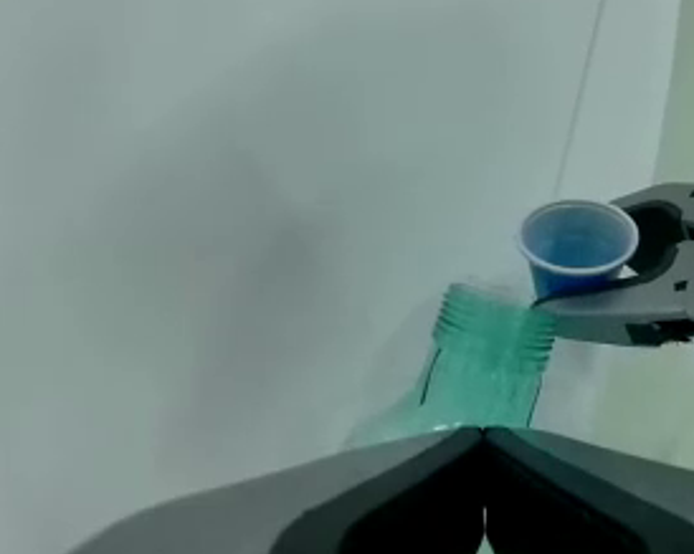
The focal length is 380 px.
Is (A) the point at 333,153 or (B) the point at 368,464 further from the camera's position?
(A) the point at 333,153

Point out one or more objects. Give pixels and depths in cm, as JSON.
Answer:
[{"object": "cup", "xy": [578, 249], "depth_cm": 21.6}]

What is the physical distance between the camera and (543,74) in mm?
281

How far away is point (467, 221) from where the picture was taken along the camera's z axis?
29.9cm

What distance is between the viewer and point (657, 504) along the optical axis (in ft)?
0.172

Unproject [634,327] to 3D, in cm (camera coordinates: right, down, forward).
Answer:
(14.1, 2.9, 15.4)

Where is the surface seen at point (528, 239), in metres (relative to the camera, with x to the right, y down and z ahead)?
(0.109, -0.023, 0.214)

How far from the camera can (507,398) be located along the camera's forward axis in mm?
174

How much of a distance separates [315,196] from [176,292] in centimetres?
14.6

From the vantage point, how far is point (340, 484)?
0.083 metres

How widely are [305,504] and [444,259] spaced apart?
0.251 metres

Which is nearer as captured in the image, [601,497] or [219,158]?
[601,497]

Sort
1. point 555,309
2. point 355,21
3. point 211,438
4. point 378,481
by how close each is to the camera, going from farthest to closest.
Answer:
point 211,438 > point 355,21 > point 555,309 > point 378,481

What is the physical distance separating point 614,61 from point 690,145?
262 mm

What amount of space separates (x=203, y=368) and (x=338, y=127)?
23.2cm

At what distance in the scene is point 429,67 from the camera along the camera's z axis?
0.975ft

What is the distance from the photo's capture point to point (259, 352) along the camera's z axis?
0.331 m

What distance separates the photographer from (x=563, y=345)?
0.290m
